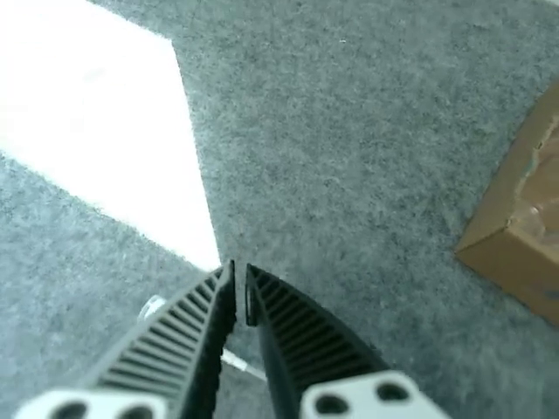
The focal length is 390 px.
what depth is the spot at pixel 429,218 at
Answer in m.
0.260
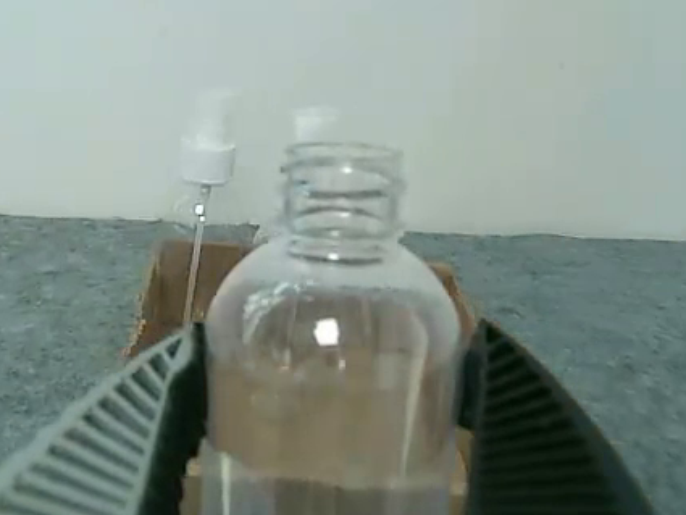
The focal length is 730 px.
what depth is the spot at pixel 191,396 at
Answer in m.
0.117
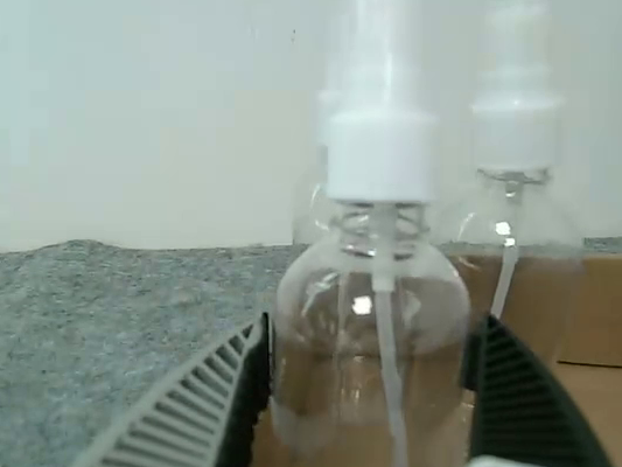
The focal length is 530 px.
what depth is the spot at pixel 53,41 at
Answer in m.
0.293
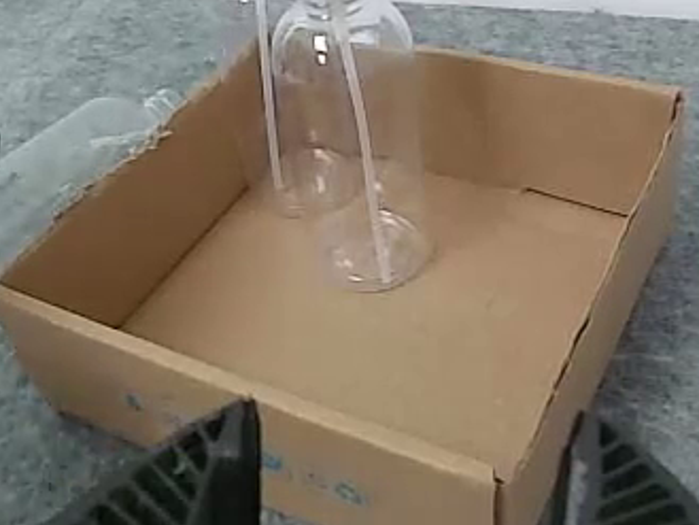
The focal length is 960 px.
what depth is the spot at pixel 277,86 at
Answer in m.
0.383
